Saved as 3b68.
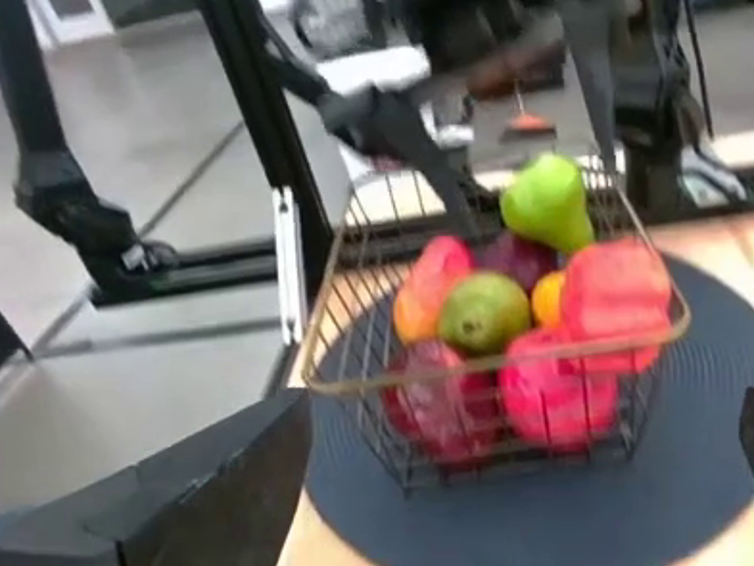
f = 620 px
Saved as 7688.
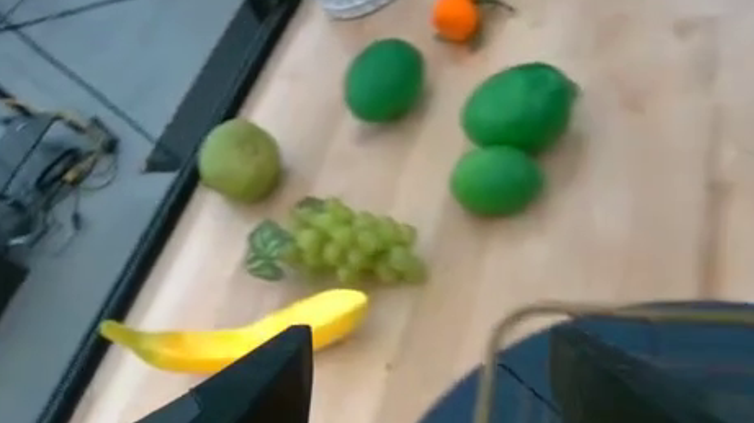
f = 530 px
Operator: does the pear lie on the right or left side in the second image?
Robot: Left.
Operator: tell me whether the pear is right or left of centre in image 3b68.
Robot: Right.
